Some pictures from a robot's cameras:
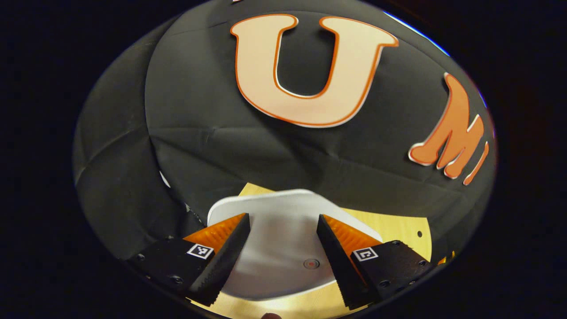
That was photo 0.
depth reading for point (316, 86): 24 cm.
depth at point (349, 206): 53 cm.
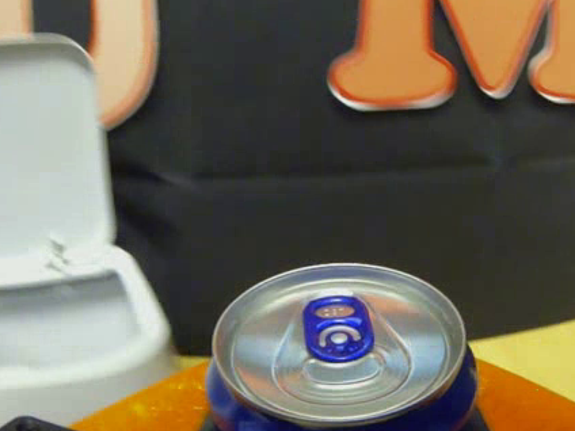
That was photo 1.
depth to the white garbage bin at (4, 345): 36 cm.
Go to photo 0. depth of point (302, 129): 31 cm.
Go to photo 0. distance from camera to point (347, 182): 41 cm.
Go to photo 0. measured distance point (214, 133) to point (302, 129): 25 cm.
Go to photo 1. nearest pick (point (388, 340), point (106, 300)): Point (388, 340).
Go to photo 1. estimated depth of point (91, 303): 38 cm.
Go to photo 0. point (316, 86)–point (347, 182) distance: 32 cm.
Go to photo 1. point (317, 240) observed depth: 49 cm.
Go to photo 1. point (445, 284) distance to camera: 52 cm.
